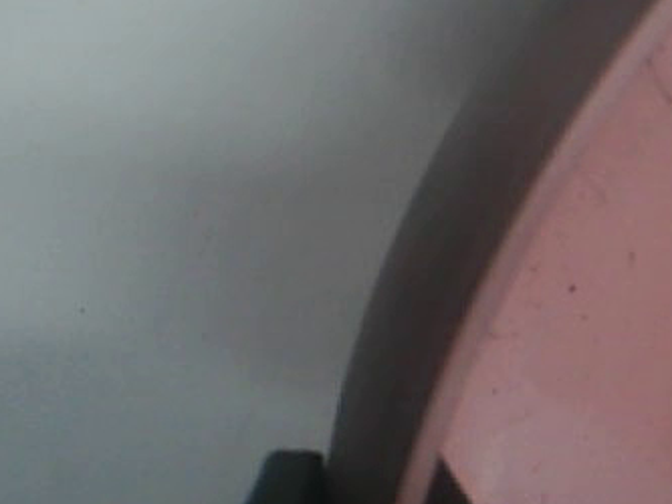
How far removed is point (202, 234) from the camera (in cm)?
21.3

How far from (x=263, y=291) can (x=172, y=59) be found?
0.06 metres

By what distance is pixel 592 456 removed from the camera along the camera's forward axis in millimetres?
133

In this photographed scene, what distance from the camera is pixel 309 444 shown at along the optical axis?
25.2 centimetres

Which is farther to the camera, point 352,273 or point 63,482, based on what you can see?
point 352,273

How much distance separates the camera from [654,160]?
122 millimetres

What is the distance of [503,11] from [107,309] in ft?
0.39

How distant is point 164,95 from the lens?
0.20 metres

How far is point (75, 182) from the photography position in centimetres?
19.2

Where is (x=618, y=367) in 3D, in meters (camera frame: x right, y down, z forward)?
(0.037, 0.015, 0.132)

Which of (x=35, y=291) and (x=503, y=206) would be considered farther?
(x=35, y=291)

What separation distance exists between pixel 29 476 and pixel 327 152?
0.306 feet

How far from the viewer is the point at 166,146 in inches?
7.92

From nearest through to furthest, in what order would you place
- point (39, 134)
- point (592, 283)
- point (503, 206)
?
point (503, 206) → point (592, 283) → point (39, 134)

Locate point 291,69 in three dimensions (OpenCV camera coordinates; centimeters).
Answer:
(-0.9, -3.9, 21.3)

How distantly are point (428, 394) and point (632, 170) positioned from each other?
50mm

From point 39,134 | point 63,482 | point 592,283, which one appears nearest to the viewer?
point 592,283

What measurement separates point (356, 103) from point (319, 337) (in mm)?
57

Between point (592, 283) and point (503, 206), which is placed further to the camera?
point (592, 283)

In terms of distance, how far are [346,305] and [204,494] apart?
56 millimetres

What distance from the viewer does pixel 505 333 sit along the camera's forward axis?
118mm

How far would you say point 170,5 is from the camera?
193 mm

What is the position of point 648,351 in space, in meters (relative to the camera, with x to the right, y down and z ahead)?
(0.042, 0.013, 0.135)
